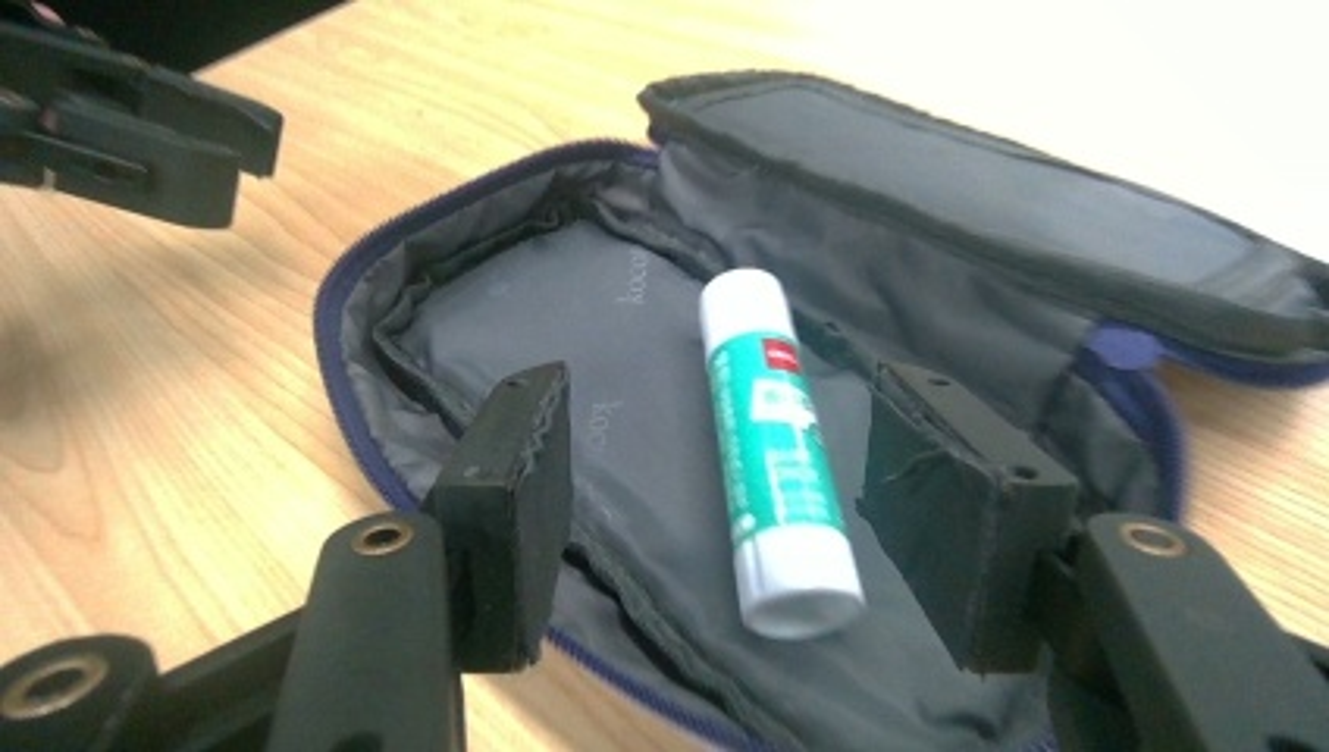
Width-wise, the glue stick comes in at 2.3 centimeters.
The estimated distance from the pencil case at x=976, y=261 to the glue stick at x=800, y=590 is 9.8 centimeters.
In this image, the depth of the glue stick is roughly 13.3 centimeters.
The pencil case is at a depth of 17.4 centimeters.
